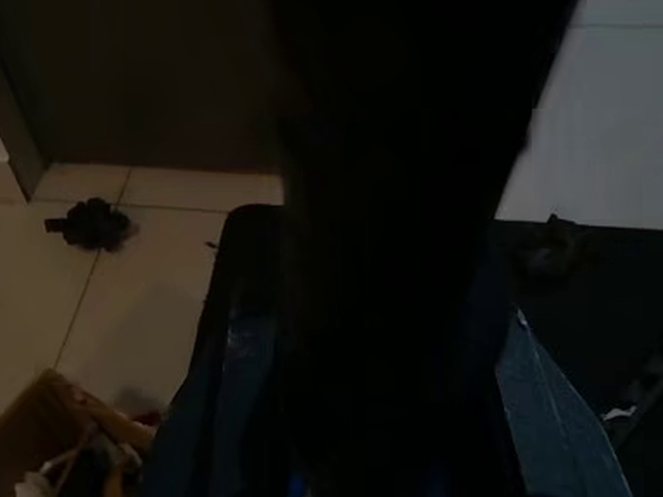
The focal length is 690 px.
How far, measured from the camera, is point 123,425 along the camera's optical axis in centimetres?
67.9

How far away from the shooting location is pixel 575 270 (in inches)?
36.79

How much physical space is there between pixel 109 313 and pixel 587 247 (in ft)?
2.126

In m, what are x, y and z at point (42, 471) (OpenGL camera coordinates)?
(-0.282, -0.218, -0.680)

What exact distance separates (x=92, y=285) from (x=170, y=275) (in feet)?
0.351

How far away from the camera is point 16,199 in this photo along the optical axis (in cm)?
104.1

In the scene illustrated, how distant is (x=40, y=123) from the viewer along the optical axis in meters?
1.017

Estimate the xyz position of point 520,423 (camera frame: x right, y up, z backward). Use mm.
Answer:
(20, -18, -74)

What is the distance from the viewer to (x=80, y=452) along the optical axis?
697 millimetres

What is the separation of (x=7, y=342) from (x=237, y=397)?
0.916m

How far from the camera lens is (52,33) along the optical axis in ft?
2.863

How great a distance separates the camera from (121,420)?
67.8 centimetres

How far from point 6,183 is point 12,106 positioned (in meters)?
0.121

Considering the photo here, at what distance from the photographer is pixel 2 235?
3.290ft

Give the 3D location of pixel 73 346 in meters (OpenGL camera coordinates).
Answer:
(-0.332, -0.125, -0.889)

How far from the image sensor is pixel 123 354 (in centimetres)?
88.2
